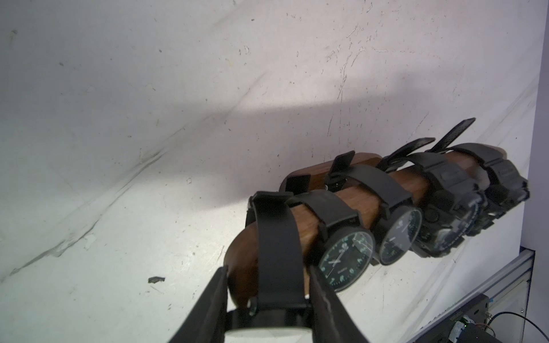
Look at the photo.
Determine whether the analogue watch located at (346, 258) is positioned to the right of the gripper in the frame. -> yes
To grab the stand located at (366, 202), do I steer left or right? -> right
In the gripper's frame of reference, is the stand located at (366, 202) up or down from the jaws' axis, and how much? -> up: 0.9 in
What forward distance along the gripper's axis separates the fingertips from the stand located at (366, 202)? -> 1.0 in
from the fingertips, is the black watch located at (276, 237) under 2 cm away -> no
